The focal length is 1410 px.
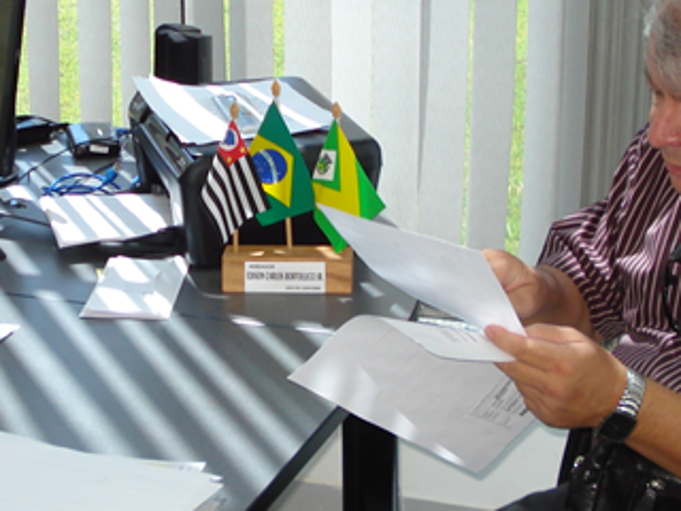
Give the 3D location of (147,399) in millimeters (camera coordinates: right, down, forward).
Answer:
(-238, 177, 1740)

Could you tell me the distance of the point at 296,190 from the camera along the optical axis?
2.09 m

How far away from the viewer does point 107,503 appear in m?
1.45

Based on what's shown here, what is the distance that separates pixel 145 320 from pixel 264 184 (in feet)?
0.91

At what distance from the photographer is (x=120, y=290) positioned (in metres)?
2.08

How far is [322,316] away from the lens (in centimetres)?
203

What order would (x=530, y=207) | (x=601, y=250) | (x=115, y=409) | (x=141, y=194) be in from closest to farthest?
(x=115, y=409) < (x=601, y=250) < (x=141, y=194) < (x=530, y=207)

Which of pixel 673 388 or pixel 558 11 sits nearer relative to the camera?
pixel 673 388

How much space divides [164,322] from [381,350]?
1.31 feet

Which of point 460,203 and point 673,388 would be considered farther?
point 460,203

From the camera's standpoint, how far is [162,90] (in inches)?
95.2

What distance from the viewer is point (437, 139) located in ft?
9.43

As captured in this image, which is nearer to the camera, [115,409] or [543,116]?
[115,409]

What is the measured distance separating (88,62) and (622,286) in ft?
4.87

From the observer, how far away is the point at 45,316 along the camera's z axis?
200 centimetres

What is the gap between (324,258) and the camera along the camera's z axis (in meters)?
2.11

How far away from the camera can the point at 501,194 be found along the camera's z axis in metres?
2.88

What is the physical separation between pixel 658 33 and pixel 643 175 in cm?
36

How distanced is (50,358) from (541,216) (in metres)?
1.31

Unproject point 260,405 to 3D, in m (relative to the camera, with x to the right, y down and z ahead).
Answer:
(-0.10, 0.18, 1.74)

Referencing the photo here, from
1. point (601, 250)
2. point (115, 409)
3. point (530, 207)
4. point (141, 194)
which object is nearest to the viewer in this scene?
point (115, 409)

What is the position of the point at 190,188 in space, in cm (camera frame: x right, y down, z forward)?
(-23, -10, 212)

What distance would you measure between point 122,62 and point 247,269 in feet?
3.63
